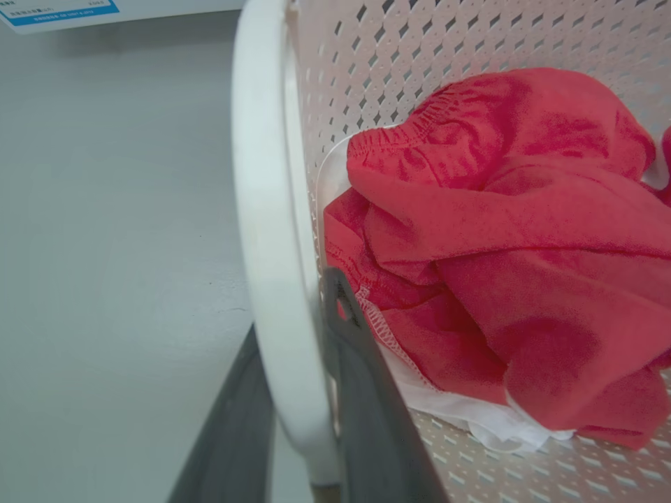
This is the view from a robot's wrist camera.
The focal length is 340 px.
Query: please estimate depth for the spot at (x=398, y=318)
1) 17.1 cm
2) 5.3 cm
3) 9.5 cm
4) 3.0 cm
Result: 1
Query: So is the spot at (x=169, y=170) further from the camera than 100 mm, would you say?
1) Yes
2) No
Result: 1
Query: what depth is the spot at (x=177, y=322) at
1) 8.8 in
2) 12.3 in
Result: 1
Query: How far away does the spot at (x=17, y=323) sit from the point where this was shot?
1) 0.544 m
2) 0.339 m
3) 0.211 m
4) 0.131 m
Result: 3
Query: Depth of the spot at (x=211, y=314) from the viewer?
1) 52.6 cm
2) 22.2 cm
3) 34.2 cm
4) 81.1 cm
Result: 2
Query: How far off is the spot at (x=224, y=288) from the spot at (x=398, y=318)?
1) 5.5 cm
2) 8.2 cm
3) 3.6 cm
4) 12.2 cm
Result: 4
